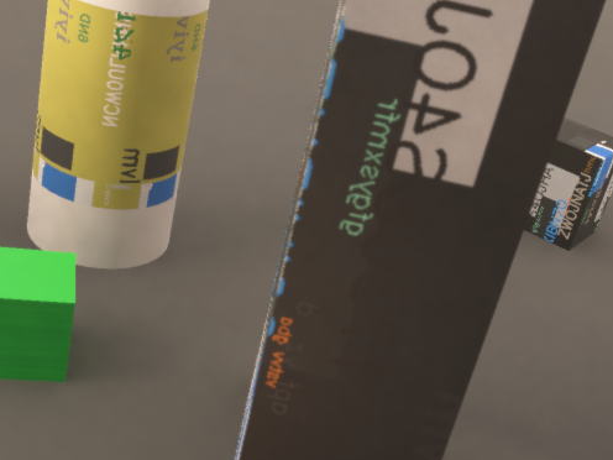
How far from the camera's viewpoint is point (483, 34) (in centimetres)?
21.4

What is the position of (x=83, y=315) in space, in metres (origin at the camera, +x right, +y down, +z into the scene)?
(-0.121, 0.047, 0.514)

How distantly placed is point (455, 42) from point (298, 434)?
0.118 meters

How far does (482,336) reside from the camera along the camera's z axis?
0.249 meters

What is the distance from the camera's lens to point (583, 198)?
70.5cm

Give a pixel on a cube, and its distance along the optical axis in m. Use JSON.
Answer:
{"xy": [21, 314], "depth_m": 0.439}

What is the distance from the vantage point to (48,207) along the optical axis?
1.804ft

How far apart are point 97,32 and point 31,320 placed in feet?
0.513

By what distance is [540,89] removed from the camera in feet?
0.717

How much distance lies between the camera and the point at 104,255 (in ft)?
1.825

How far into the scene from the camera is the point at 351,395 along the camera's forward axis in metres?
0.260

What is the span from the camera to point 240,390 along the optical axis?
1.596 feet

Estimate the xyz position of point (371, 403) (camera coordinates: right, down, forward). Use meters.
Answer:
(0.018, 0.047, 0.261)
